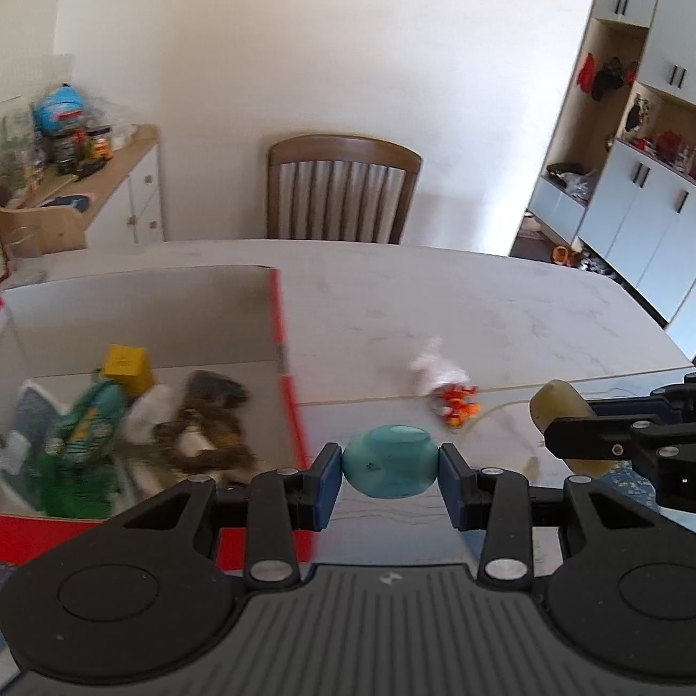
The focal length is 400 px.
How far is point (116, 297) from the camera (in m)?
0.28
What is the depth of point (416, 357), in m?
0.43
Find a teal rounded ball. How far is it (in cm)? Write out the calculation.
Location: (392, 460)
Opposite edges: (390, 425), (390, 498)
Apparent size = 498 - 425 = 73 px
Actual size ≈ 2.8 cm
Depth = focal length · actual size / apparent size = 400 · 2.8 / 73 = 15.3 cm
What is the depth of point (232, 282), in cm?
31.2
